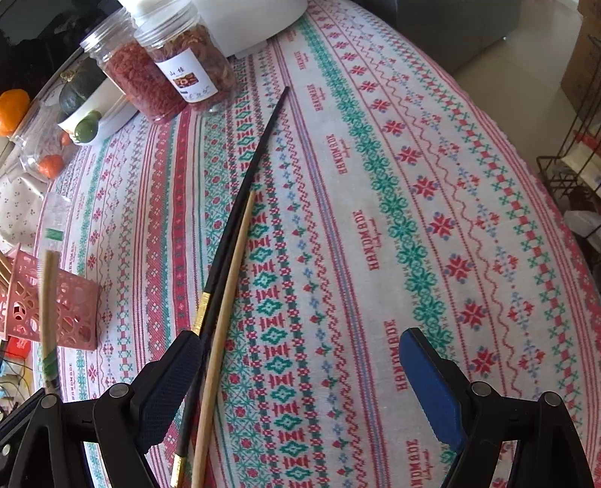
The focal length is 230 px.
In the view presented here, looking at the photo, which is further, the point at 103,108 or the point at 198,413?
the point at 103,108

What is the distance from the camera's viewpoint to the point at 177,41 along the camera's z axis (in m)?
0.162

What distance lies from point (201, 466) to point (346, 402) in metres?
0.112

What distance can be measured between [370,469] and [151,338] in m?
0.178

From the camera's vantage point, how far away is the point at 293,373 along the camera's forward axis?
151mm

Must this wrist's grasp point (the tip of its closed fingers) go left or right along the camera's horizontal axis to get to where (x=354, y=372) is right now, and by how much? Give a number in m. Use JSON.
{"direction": "right", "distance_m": 0.028}

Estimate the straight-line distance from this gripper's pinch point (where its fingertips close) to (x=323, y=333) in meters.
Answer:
0.030

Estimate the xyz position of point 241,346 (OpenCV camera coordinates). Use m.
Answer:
(-0.038, 0.059, 0.165)

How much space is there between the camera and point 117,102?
25.1cm

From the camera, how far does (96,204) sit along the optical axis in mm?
259

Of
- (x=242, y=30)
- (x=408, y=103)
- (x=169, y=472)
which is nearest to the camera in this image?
(x=169, y=472)

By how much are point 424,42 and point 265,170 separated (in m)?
0.469

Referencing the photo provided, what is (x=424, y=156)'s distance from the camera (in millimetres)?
175

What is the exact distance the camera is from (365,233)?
16.8 cm

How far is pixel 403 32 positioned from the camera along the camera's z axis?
0.334m

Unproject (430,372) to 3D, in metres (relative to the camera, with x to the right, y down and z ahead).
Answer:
(0.044, 0.041, 0.081)

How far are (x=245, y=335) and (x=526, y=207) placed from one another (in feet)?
0.675

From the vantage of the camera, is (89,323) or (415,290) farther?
(89,323)

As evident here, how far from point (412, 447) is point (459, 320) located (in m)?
0.077

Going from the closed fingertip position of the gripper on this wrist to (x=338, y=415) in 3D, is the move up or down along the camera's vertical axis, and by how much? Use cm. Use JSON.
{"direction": "down", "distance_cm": 5.5}

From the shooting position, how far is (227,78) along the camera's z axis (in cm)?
22.4

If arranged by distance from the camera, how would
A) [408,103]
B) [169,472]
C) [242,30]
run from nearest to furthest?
[169,472] < [408,103] < [242,30]

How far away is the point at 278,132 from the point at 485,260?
0.603 ft

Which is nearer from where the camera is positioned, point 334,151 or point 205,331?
point 205,331

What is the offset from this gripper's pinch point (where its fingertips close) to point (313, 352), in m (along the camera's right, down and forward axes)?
(0.006, 0.021, 0.023)

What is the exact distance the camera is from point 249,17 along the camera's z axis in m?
0.220

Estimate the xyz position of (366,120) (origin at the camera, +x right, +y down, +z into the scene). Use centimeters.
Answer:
(5.1, -10.5, 19.8)
